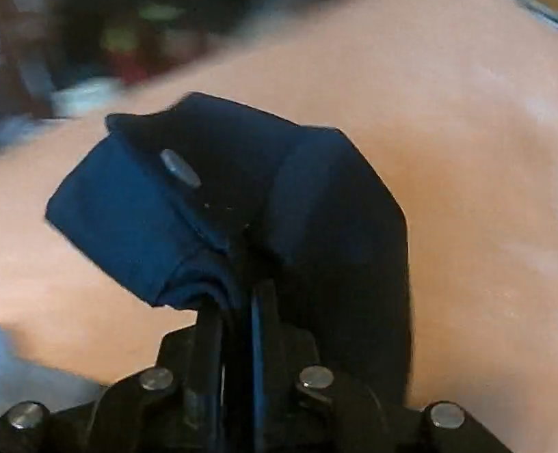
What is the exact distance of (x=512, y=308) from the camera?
257mm

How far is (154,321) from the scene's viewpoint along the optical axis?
39.1 cm

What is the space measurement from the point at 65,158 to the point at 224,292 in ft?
2.784

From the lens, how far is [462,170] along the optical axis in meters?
0.356

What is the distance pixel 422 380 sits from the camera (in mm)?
252

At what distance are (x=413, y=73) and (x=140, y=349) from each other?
445 mm

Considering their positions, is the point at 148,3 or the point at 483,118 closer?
the point at 483,118

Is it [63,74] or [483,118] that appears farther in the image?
[63,74]

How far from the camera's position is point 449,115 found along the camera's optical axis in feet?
1.336

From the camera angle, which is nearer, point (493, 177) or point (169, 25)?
point (493, 177)

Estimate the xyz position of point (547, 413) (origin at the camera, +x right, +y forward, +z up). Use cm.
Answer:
(16.4, 19.8, -11.4)

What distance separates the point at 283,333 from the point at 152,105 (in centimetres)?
91.1

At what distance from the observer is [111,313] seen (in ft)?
1.355

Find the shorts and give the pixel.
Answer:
(228, 198)

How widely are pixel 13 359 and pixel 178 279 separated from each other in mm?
399

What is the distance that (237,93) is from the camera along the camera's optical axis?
0.731 metres

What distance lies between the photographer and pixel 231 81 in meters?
0.810

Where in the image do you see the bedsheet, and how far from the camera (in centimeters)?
(548, 239), 26.9 centimeters

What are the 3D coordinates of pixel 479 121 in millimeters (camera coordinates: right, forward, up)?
(201, 376, 99)
